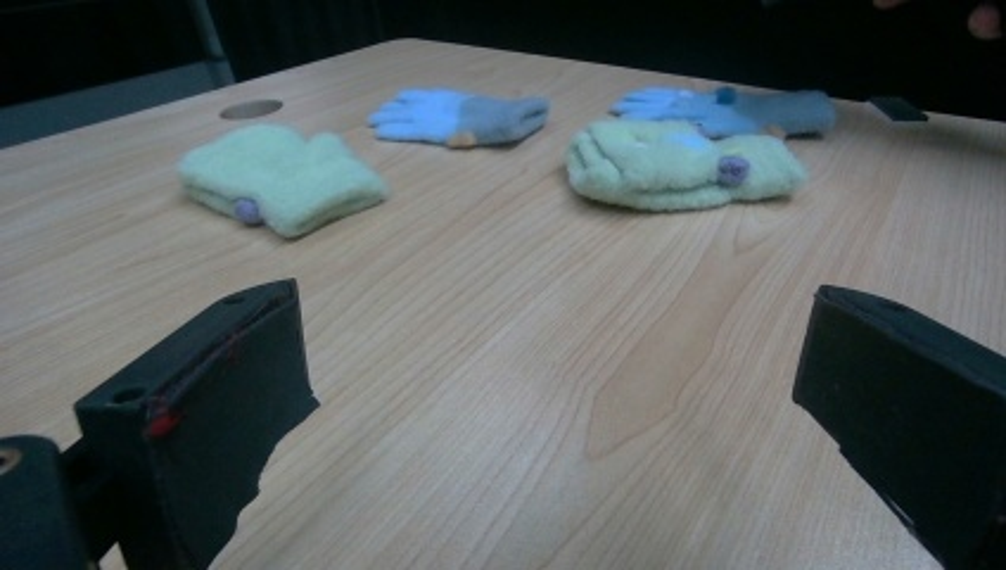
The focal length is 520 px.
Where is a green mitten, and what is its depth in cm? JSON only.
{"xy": [281, 181], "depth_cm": 26.3}
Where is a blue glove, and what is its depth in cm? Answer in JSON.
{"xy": [456, 119], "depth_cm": 34.6}
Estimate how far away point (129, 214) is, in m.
0.281
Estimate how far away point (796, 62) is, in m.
0.431
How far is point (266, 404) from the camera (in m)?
0.080
